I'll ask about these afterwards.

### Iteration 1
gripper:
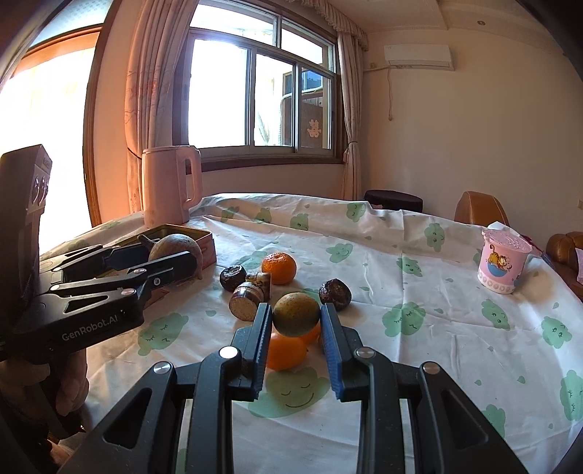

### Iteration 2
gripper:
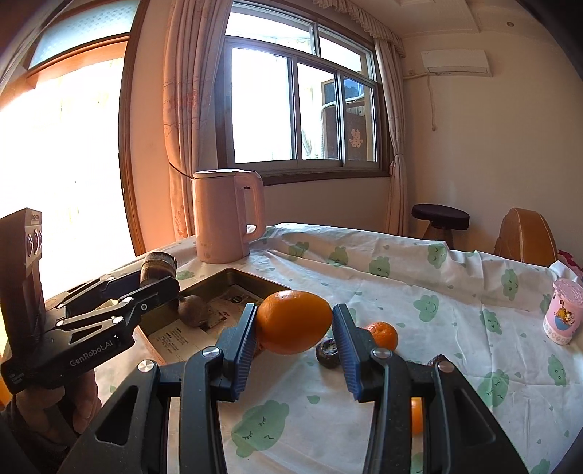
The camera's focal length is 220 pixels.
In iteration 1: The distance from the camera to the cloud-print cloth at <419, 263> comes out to 35 cm.
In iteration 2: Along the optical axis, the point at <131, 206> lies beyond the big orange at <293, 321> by 81 cm.
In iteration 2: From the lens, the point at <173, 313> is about 30 cm away.
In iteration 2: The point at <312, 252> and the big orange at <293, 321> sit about 40 cm from each other.
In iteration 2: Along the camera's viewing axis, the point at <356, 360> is 7 cm out.
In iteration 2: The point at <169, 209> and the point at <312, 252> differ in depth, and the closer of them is the point at <312, 252>.
